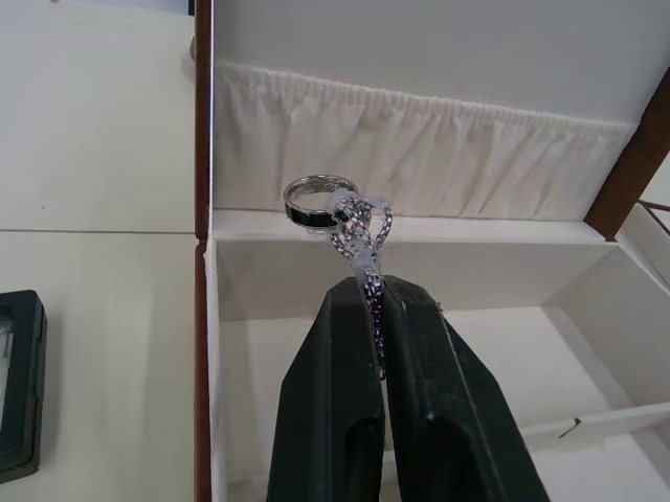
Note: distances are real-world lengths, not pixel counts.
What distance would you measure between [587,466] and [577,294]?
9.4cm

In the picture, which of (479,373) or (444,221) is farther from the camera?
(444,221)

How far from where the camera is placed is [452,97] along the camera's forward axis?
186 mm

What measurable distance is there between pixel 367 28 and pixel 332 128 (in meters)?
0.04

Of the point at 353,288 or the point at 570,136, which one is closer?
the point at 353,288

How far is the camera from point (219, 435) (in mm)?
109

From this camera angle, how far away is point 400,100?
178mm

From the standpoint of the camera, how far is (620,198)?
22.3cm

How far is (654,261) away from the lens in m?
0.29

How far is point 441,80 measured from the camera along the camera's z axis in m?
0.18

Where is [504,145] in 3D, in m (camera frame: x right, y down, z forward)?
(0.084, -0.050, 0.204)

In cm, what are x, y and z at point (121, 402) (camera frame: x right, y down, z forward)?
(-8.5, 6.2, 16.6)

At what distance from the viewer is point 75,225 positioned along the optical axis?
0.23 meters

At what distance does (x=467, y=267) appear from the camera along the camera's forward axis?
213 mm

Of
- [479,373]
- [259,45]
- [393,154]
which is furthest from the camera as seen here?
[393,154]

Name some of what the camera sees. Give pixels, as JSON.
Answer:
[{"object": "ringed chain", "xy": [351, 222]}]

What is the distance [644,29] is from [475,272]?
0.14 metres

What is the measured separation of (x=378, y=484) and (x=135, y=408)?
13.8cm
